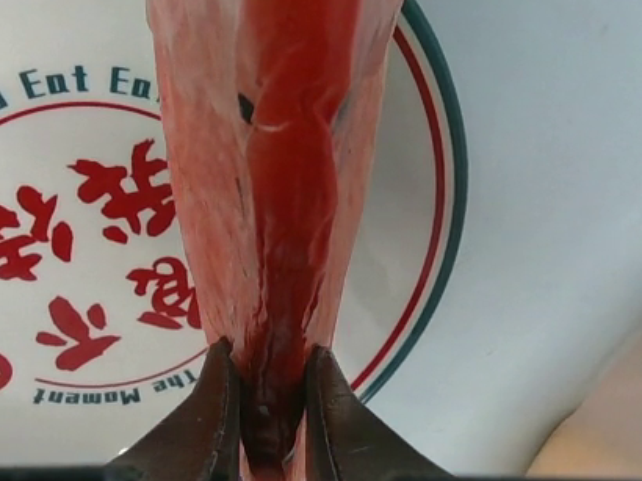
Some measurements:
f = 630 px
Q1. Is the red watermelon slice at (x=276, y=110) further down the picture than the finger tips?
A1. nope

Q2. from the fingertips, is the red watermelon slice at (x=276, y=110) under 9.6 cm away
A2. yep

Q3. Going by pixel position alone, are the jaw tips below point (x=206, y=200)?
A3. yep

